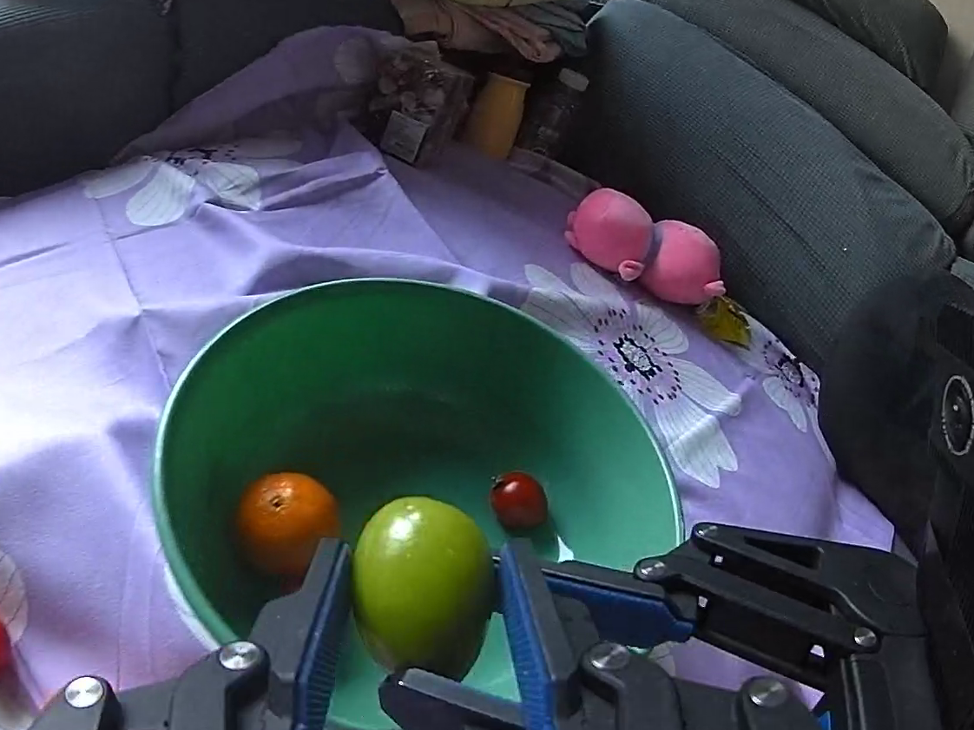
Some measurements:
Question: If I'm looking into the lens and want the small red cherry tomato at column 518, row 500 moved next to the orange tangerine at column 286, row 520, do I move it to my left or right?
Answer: right

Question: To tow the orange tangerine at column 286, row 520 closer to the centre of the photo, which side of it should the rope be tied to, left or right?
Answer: right

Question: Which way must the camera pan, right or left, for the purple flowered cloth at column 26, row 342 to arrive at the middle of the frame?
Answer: left

